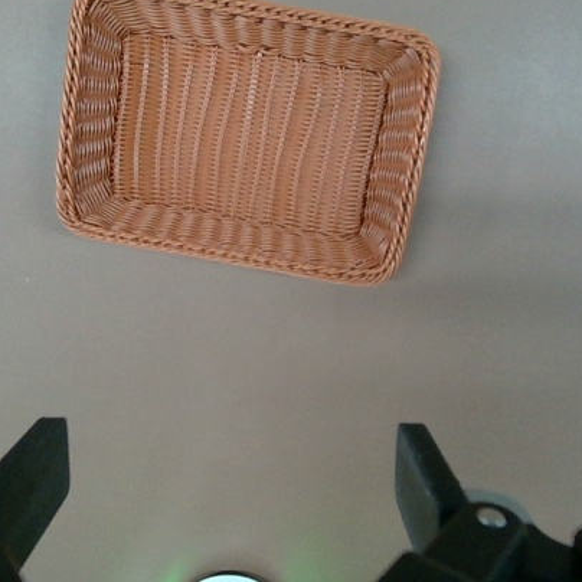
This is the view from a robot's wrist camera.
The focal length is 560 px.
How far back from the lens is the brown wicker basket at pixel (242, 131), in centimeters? I'd estimate 58.2cm.
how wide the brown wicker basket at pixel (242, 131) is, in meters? Approximately 0.245m.
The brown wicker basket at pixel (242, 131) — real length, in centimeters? About 34.5cm, I think.
